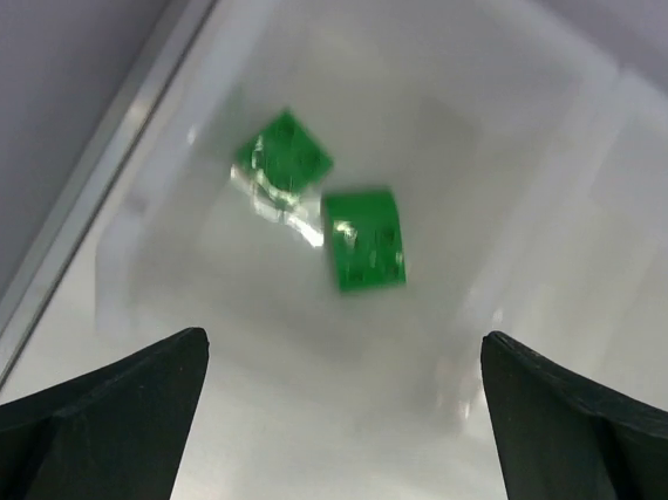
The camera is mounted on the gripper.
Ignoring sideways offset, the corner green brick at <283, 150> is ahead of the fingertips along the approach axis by 9.2 centimeters.
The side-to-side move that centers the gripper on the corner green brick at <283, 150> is 2.8 centimeters to the left.
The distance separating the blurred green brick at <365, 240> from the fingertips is 7.0 centimeters.
